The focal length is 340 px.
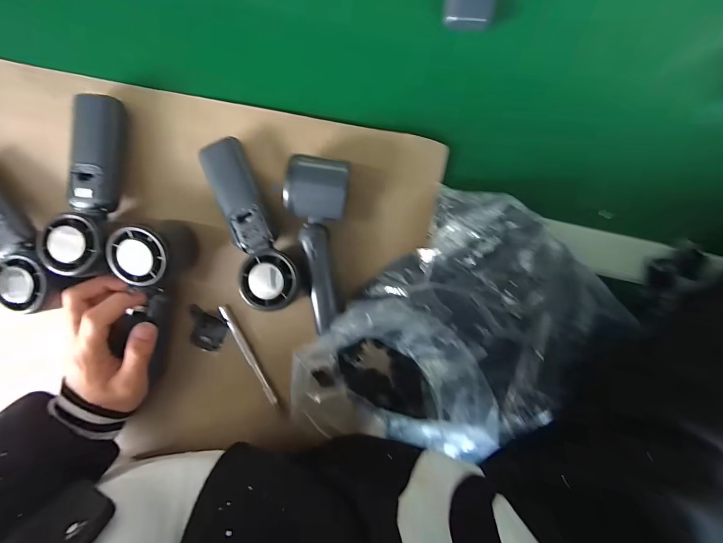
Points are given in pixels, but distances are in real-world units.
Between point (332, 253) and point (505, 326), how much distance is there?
0.575 feet

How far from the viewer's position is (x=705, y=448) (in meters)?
0.22

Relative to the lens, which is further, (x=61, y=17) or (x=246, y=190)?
(x=61, y=17)

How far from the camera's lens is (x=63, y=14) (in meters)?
0.36

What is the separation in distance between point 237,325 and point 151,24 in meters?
0.37

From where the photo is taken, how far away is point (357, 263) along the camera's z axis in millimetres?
342

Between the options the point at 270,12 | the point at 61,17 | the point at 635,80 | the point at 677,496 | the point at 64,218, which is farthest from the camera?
the point at 635,80

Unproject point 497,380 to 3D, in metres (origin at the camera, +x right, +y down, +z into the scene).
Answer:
(0.128, 0.102, 0.323)

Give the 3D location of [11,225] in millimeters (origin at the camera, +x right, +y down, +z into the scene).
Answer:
(-322, -43, 316)

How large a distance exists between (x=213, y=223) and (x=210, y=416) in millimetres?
227

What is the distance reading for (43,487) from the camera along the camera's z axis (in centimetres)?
26.6

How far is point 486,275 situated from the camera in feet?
1.05

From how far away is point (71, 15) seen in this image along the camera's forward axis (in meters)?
0.36

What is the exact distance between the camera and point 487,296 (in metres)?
0.32

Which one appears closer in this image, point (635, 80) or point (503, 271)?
point (503, 271)

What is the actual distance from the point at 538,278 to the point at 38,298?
1.457 ft

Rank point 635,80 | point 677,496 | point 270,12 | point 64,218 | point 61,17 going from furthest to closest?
point 635,80 → point 270,12 → point 61,17 → point 64,218 → point 677,496

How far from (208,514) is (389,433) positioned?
19.0 centimetres

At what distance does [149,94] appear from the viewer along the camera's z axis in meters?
0.33

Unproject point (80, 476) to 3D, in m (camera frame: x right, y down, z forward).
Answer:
(-0.225, 0.165, 0.276)

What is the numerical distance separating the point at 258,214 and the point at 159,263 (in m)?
0.09

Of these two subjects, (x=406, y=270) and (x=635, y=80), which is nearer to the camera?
(x=406, y=270)

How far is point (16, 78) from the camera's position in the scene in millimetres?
337
